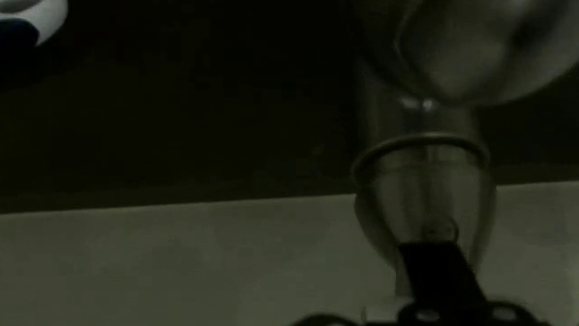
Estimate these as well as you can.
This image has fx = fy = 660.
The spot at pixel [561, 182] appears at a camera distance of 340 millimeters.
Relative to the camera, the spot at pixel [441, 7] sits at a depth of 115 millimeters.
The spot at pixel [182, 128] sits 360 millimeters from the camera.
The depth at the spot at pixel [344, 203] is 343 millimeters.
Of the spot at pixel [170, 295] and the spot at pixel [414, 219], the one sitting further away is the spot at pixel [170, 295].
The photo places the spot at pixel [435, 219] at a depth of 211 millimeters.
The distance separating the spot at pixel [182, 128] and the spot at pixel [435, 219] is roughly 186 millimeters.
